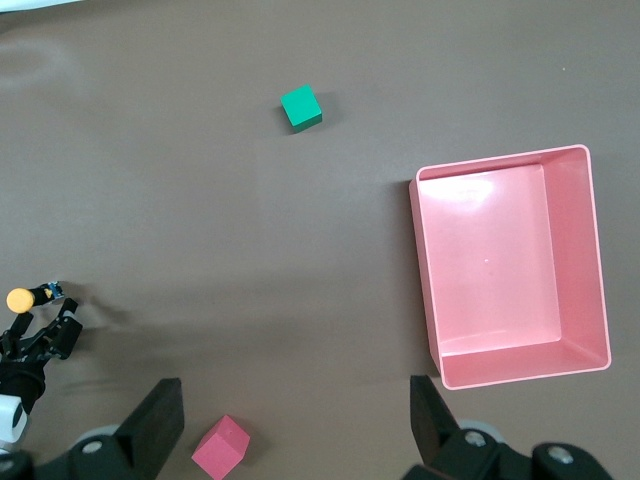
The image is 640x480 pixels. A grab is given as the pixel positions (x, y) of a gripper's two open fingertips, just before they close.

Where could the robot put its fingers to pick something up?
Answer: [[282, 120], [322, 101]]

